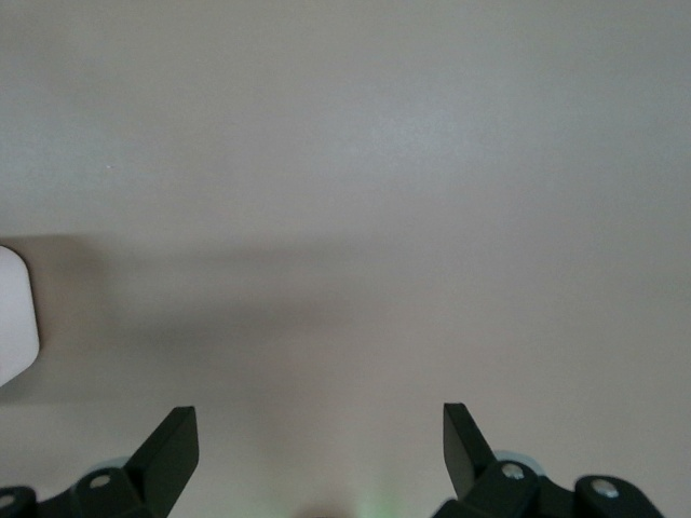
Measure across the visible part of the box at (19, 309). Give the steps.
Physical span ≈ 16.8 cm
Edge pixels: (19, 256), (19, 373)
Apparent span = 373 − 256 = 117 px
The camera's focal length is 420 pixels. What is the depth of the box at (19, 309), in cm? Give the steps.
Distance = focal length × physical span / apparent span = 420 × 16.8 / 117 = 60.3 cm
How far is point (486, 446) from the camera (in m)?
0.120
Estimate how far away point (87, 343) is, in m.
0.635
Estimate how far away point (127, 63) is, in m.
0.562
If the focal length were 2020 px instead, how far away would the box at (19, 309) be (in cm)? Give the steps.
Distance = focal length × physical span / apparent span = 2020 × 16.8 / 117 = 290.1 cm
